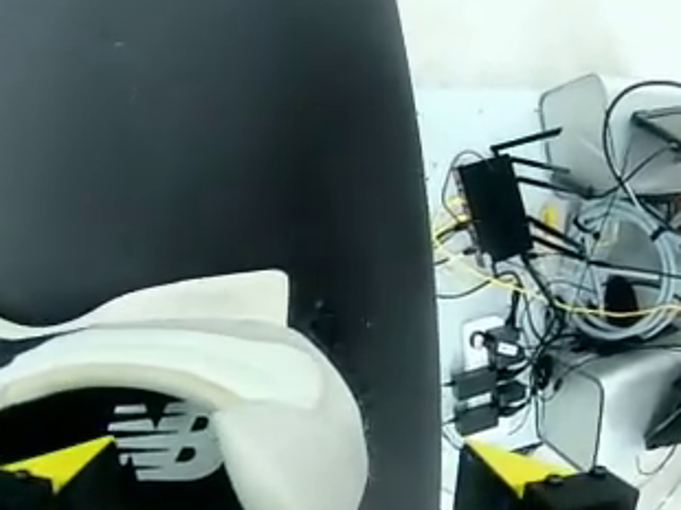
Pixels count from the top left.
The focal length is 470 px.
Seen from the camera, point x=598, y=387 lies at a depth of 74.8 cm.
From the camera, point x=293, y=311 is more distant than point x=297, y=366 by 8.4 cm.
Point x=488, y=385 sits 88.6 cm from the camera.
